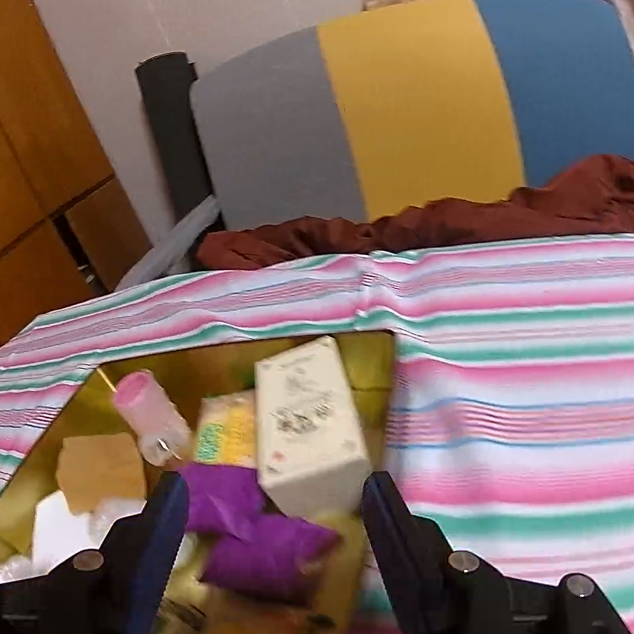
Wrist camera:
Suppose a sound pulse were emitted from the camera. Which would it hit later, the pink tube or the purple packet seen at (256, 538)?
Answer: the pink tube
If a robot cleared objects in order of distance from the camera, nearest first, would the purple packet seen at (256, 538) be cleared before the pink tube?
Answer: yes
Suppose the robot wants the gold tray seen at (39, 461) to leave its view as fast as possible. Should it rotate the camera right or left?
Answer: right
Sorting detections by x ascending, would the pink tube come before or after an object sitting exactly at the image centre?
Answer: before
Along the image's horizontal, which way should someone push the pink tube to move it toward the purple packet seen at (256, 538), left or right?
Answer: right
